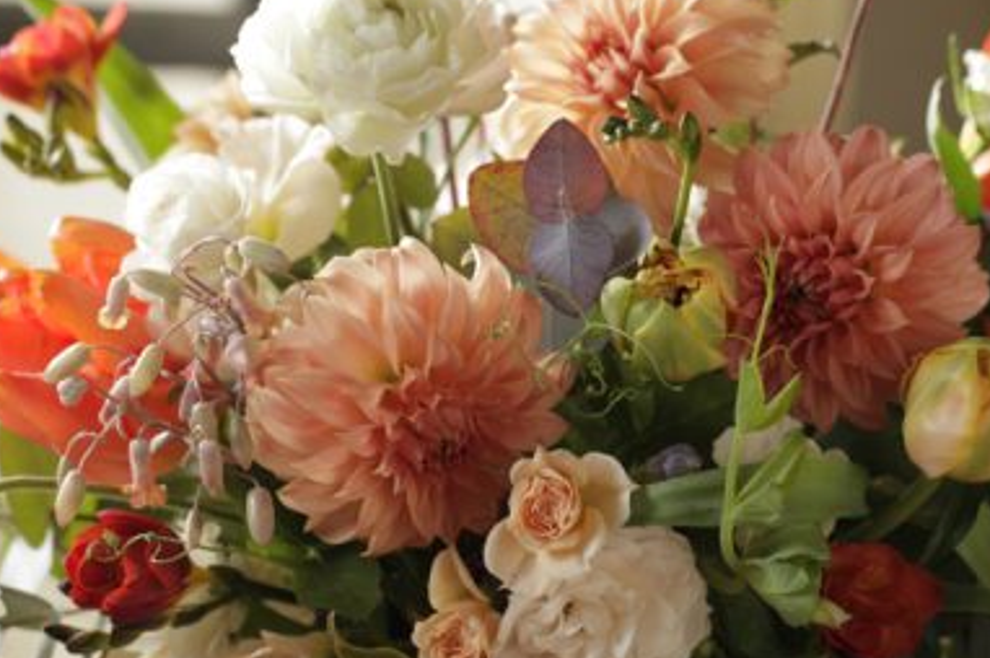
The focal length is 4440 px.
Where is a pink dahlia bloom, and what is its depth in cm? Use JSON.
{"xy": [402, 397], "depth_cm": 138.2}
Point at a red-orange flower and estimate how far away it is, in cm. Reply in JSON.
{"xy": [47, 335], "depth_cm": 145.1}
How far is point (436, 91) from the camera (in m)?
1.413
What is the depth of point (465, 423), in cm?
139.4
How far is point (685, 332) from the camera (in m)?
1.418
